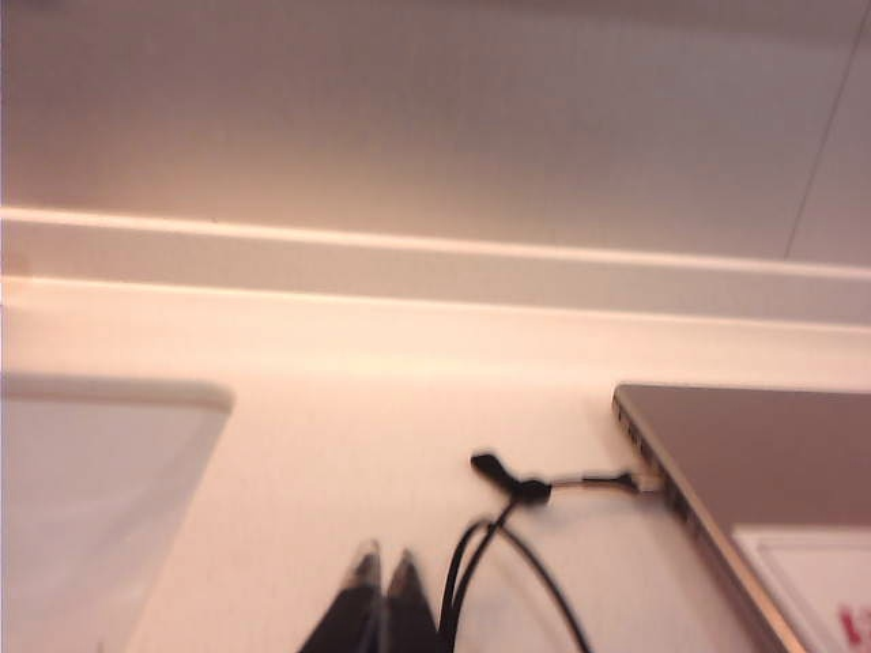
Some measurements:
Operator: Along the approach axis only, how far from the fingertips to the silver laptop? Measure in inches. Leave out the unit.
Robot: 6.9
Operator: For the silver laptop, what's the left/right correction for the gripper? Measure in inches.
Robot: right: 6.6
